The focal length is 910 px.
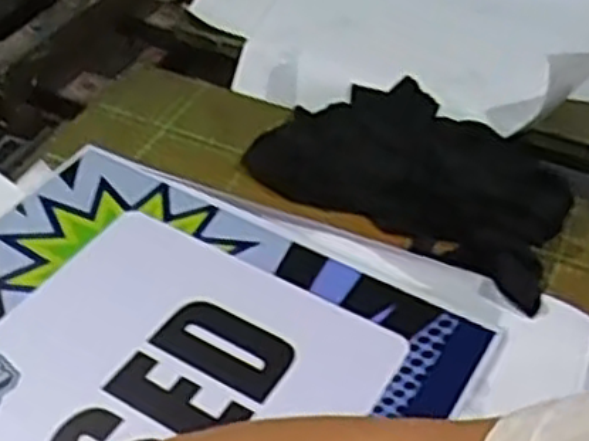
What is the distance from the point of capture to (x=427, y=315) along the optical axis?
759mm

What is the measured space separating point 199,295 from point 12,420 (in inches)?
7.27

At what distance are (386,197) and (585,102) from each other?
0.31 m

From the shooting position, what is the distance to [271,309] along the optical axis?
74.7cm

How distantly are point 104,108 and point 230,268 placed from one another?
0.951ft

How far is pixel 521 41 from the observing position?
1467 millimetres

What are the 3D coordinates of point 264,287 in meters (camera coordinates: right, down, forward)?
(-0.025, 0.056, 0.767)

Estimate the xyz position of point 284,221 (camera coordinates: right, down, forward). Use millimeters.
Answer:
(-10, 1, 836)

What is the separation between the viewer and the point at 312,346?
28.29 inches

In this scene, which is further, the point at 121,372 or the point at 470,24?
the point at 470,24

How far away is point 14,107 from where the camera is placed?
0.92 metres

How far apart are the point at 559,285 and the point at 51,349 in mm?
440

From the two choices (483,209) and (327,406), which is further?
(483,209)

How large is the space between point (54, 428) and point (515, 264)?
16.38 inches

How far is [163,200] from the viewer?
33.10 inches

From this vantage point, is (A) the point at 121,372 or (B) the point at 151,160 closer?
(A) the point at 121,372

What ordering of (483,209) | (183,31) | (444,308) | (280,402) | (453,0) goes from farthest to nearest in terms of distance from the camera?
1. (453,0)
2. (183,31)
3. (483,209)
4. (444,308)
5. (280,402)

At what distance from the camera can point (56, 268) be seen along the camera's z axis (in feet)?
2.50

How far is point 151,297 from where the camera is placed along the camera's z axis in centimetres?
74.4

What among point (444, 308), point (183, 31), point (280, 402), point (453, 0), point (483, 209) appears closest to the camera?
point (280, 402)

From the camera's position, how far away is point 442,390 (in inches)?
28.07

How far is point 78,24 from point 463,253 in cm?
57.6

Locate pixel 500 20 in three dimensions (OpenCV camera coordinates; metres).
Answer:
(0.318, -0.312, 1.438)
